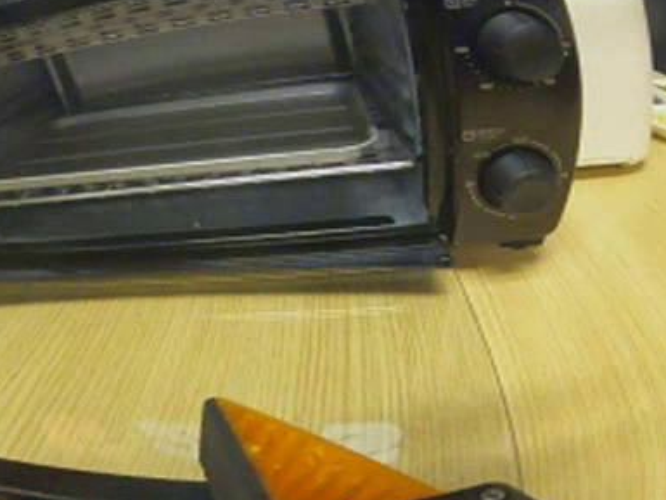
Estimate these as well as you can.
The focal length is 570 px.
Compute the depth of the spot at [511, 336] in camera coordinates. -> ~26.1 centimeters.
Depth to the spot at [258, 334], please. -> ~27.5 centimeters.
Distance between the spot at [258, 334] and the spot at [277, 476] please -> ~16.7 centimeters.
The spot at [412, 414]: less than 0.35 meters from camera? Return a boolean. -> True
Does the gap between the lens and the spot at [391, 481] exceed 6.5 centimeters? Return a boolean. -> True
